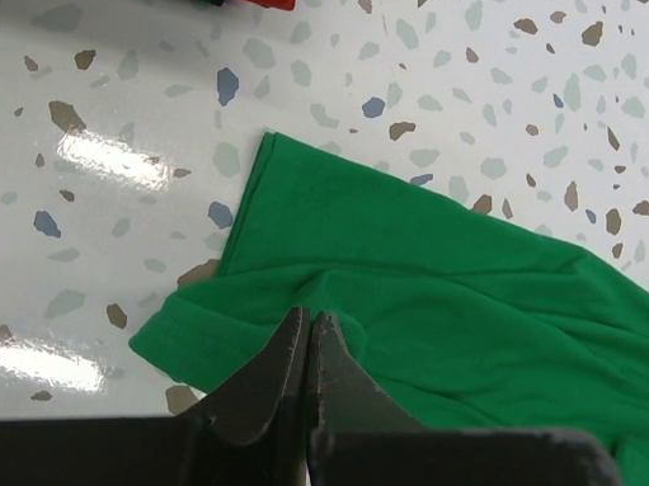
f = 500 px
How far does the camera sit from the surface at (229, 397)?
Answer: 84 millimetres.
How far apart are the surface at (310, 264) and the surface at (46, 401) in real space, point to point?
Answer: 151 millimetres.
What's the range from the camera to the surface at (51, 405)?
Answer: 250 millimetres.
